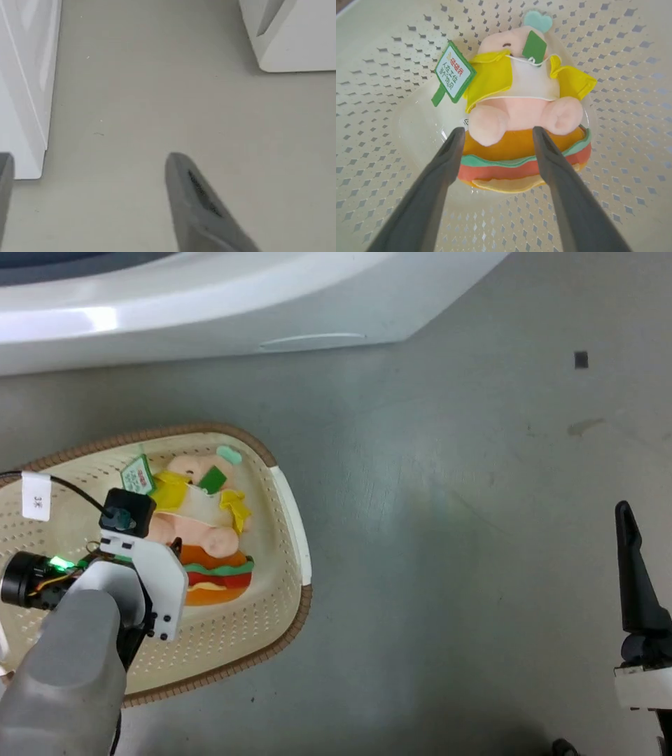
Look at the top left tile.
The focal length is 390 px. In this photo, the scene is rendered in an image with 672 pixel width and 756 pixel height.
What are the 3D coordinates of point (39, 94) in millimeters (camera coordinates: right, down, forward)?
(-154, -39, 446)

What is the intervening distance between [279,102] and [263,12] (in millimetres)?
125

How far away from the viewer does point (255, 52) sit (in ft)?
1.97

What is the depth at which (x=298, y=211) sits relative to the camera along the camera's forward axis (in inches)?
19.22

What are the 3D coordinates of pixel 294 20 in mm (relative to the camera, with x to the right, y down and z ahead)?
(148, -127, 511)

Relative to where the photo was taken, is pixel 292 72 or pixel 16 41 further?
pixel 292 72

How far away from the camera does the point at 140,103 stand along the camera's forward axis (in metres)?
0.57

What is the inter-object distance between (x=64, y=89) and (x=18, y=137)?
0.22 meters

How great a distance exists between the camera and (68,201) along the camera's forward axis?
464 mm

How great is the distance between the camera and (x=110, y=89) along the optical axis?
1.904 ft

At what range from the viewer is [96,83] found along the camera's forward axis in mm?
585

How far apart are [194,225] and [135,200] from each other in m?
0.40

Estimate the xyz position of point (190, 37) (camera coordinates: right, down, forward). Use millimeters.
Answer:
(34, -145, 657)

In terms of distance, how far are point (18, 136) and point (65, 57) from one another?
281 mm

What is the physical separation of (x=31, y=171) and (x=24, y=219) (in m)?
0.06

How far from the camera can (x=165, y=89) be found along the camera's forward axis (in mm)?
587

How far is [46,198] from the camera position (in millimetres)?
463

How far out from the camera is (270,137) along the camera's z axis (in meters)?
0.55

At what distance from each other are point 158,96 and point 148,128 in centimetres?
6.2
